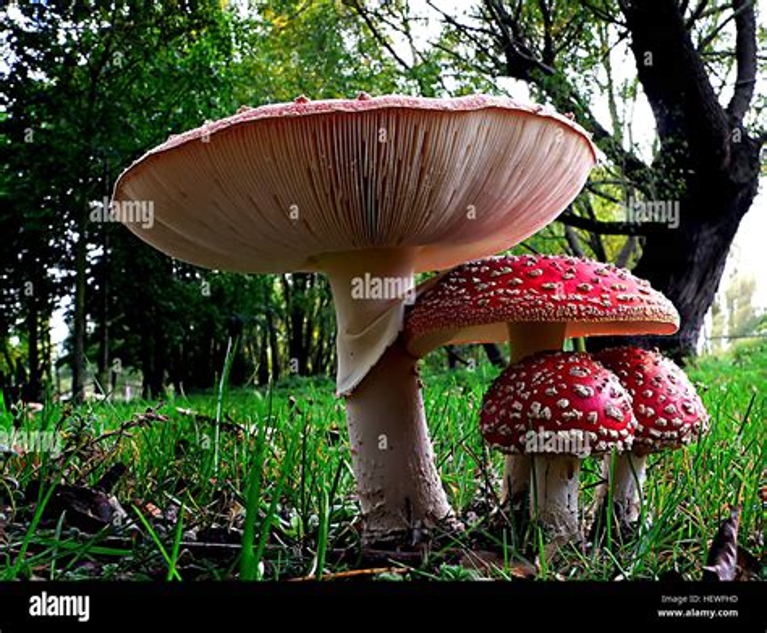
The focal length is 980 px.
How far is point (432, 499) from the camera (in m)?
0.397
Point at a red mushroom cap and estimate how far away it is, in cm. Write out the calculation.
Location: (534, 301)
Edge pixels: (408, 314), (670, 301)
Size in the image = sqrt((670 - 408)^2 + (314 - 301)^2) = 262 px
Actual size ≈ 9.3 cm
Depth = focal length * actual size / size in the image = 980 * 9.3 / 262 = 34.8 cm
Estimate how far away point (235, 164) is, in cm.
33.2
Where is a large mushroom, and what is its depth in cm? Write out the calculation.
Location: (363, 237)
Edge pixels: (288, 104), (450, 518)
Size in the image = sqrt((450 - 288)^2 + (518 - 104)^2) = 445 px
Actual size ≈ 16.4 cm
Depth = focal length * actual size / size in the image = 980 * 16.4 / 445 = 36.1 cm
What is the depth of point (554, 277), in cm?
34.8
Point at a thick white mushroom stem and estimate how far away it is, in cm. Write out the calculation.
Location: (384, 399)
Edge pixels: (361, 253), (403, 541)
Size in the image = sqrt((403 - 361)^2 + (541 - 253)^2) = 291 px
Actual size ≈ 11.7 cm
Depth = focal length * actual size / size in the image = 980 * 11.7 / 291 = 39.4 cm
